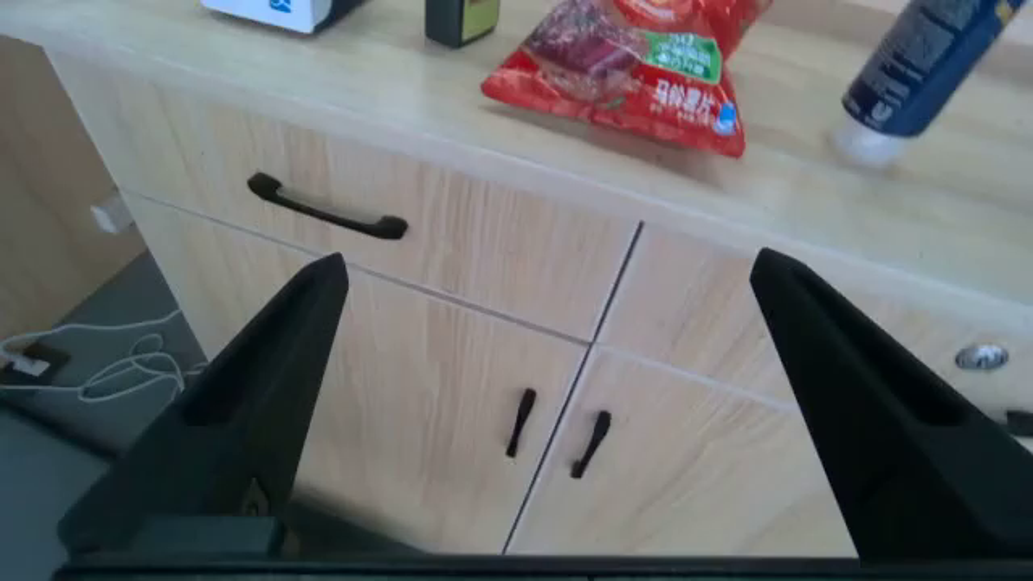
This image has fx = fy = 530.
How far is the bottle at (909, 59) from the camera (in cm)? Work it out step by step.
Actual size ≈ 5.6 cm
Endpoints: (883, 39), (953, 93)
Apparent size = √((953 − 883)² + (93 − 39)²) = 88 px
Depth = focal length × actual size ÷ apparent size = 530 × 5.6 ÷ 88 = 33.7 cm
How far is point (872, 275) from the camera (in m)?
0.331
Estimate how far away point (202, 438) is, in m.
0.074
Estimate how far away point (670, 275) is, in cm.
36.5
